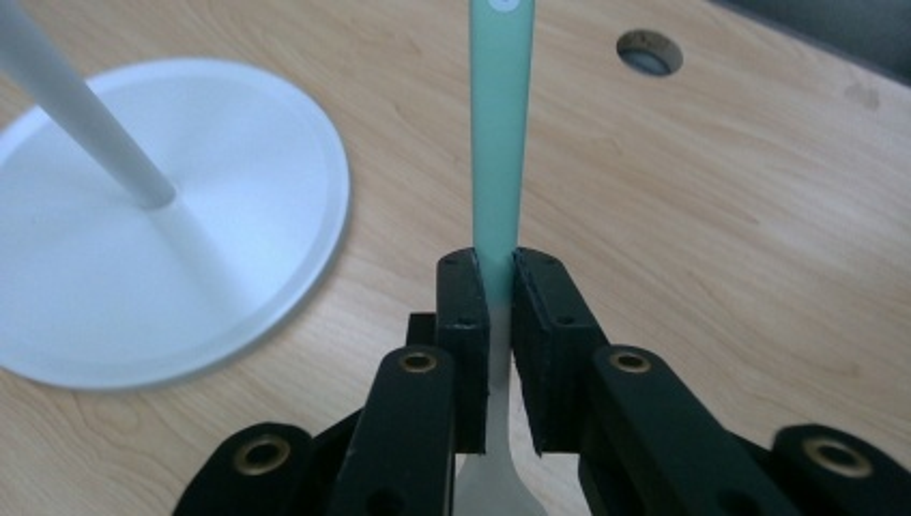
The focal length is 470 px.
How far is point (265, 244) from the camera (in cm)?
25.2
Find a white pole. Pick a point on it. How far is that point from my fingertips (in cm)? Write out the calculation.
Where the fingertips would meet: at (491, 284), depth: about 11.2 cm
White pole: at (33, 63), depth: about 16.3 cm
Ahead = object depth - fingertip depth = 16.3 - 11.2 = 5.1 cm
Right of the fingertips: about -15.6 cm
Down from the fingertips: about -7.4 cm
Total distance = sqrt(ahead^2 + right^2 + down^2) = sqrt(5.1^2 + (-15.6)^2 + (-7.4)^2) = 18.0 cm
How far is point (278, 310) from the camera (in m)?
0.237
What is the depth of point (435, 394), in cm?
6.3
